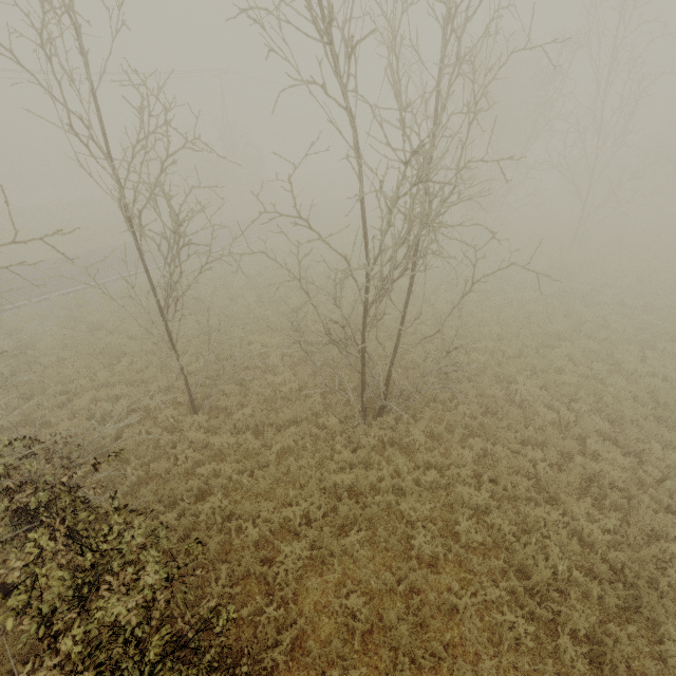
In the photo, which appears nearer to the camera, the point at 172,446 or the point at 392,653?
the point at 392,653

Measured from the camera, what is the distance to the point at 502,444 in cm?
895

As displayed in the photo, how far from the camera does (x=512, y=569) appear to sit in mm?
6180

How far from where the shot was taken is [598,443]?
882 centimetres

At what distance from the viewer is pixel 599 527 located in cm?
696

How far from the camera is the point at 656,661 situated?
5254mm

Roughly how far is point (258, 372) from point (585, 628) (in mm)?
9640

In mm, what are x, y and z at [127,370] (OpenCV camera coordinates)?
(-7009, 1072, 11242)

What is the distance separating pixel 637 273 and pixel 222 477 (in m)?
21.8

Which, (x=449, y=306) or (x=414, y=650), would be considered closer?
(x=414, y=650)

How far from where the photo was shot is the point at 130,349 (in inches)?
491

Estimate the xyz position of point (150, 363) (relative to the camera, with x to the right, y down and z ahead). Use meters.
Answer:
(-6.75, 0.93, 12.17)

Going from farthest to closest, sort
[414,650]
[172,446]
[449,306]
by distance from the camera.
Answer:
[449,306] > [172,446] > [414,650]

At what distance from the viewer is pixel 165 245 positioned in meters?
23.7

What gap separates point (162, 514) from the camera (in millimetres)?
7480

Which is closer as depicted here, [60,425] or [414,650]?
[414,650]

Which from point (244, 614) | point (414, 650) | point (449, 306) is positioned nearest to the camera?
point (414, 650)

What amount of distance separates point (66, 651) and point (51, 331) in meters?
15.0

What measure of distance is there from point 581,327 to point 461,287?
219 inches

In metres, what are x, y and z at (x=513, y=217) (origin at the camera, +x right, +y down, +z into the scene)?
(15.31, -10.53, 29.42)

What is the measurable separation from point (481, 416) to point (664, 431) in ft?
15.0

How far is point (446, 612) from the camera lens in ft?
19.5
